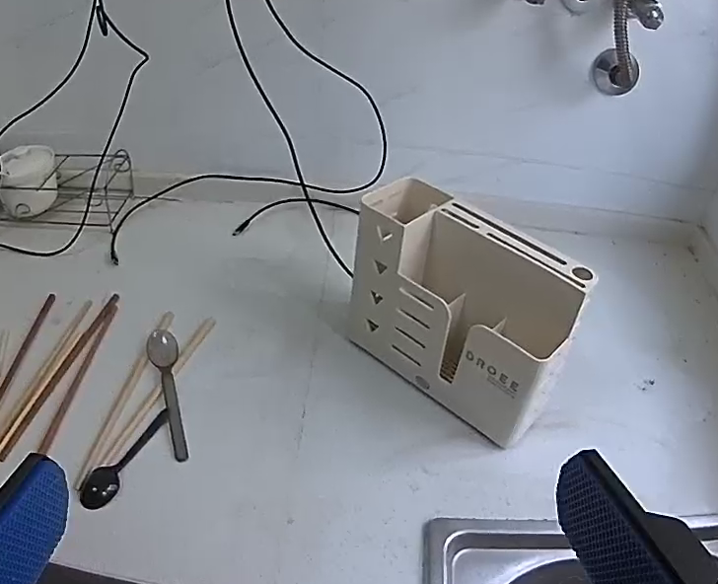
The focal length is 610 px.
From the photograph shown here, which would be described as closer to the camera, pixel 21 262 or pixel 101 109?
pixel 21 262

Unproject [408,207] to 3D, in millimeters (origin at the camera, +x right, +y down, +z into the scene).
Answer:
(50, -83, 597)

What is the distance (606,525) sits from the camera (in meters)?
0.094

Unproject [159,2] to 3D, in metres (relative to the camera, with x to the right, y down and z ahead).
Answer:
(-0.248, -0.369, 0.678)

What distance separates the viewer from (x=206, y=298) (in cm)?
68.0

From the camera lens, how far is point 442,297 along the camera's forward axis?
22.55 inches

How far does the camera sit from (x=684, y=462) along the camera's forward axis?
53.7cm

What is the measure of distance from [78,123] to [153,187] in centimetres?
14.9

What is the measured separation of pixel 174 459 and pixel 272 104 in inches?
18.83

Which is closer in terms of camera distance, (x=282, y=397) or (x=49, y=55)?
(x=282, y=397)

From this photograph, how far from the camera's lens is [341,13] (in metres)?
0.686

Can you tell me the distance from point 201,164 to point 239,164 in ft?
0.179

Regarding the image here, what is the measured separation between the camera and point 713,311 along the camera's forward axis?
735mm

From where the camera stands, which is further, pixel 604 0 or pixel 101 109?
pixel 101 109

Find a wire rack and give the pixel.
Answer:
(96, 189)

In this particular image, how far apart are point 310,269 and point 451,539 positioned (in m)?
0.381

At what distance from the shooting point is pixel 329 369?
610mm

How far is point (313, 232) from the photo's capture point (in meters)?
0.802
